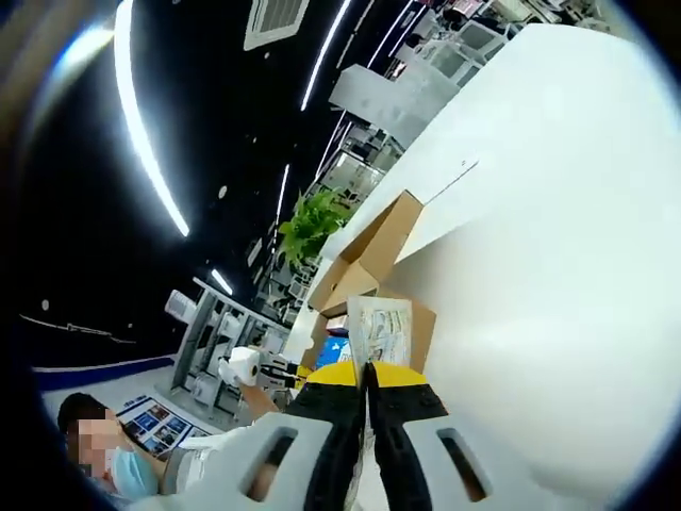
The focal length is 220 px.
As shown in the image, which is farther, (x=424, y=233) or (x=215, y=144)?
(x=215, y=144)

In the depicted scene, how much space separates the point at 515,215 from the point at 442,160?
373 millimetres

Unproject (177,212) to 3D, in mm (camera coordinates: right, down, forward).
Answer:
(-2175, -565, 1992)

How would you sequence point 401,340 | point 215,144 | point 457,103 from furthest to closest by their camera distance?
1. point 215,144
2. point 457,103
3. point 401,340

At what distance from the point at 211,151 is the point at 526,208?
3.108 metres

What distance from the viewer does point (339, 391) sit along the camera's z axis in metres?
0.077

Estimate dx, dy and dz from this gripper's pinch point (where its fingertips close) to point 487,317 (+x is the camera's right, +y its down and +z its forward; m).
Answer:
(0.123, 0.005, 0.071)

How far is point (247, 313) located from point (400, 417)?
2.297 metres

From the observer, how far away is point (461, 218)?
0.331 metres

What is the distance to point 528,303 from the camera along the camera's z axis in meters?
0.158

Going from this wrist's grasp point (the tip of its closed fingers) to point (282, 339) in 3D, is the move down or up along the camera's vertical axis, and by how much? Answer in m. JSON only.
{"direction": "down", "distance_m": 0.788}

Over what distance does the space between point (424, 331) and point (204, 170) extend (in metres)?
3.135

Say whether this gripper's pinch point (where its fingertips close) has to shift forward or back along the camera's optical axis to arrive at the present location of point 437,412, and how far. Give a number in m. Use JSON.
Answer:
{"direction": "back", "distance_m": 0.067}

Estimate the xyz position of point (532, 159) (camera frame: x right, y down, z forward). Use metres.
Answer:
(0.233, -0.134, 0.209)

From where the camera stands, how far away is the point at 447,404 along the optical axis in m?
0.182

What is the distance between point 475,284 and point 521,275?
6.7 centimetres

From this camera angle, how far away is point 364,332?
10.7cm

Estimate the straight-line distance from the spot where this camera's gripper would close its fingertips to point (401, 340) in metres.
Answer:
0.016

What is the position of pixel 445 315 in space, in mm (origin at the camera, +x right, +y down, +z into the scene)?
(111, 72, 265)

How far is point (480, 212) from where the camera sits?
0.950 ft

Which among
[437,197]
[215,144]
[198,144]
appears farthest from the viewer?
[215,144]

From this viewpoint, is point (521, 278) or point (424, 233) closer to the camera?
point (521, 278)

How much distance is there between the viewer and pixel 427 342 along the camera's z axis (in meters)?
0.263

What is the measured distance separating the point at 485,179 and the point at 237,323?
7.947 feet

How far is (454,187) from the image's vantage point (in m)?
0.397

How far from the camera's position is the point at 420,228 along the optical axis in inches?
18.34

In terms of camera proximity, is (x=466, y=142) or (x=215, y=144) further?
(x=215, y=144)
